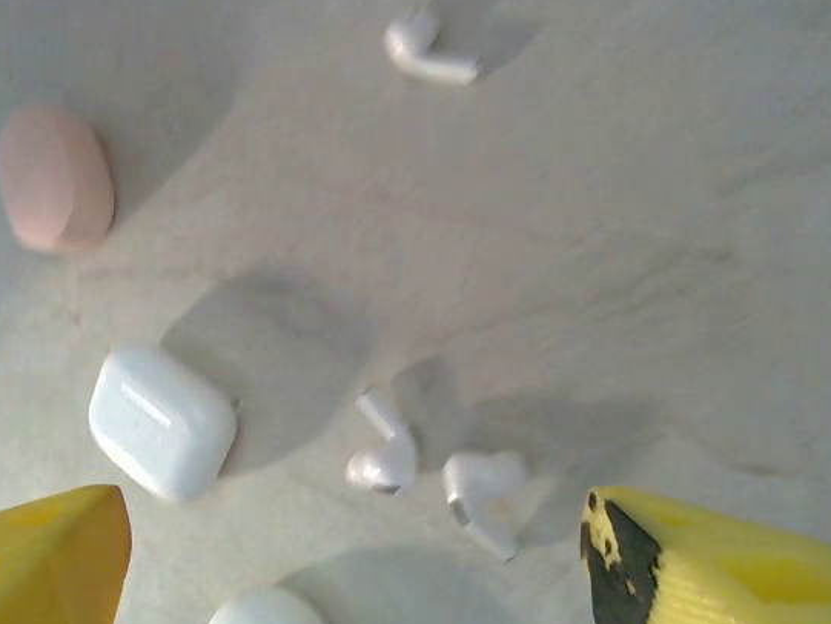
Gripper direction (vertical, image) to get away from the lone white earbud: down.
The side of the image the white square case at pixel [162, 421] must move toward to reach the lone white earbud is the right.
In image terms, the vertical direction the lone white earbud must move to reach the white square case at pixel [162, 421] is down.
